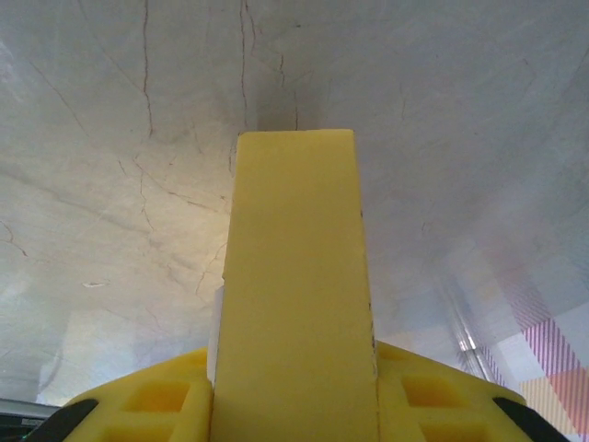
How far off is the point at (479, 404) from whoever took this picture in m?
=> The distance between the lens and the point at (479, 404) is 0.059 m.
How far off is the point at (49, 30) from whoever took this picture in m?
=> The distance between the lens and the point at (49, 30) is 0.074 m.
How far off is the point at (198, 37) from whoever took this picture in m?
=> The distance between the lens and the point at (198, 37) is 0.081 m.
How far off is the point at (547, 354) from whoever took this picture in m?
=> The distance between the lens and the point at (547, 354) is 0.602 m.
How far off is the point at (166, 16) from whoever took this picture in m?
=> The distance between the lens and the point at (166, 16) is 0.076 m.
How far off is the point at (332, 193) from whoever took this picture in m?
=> The distance between the lens and the point at (332, 193) is 0.078 m.
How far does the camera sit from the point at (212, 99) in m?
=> The distance from the camera to the point at (212, 99) comes out to 0.096 m.
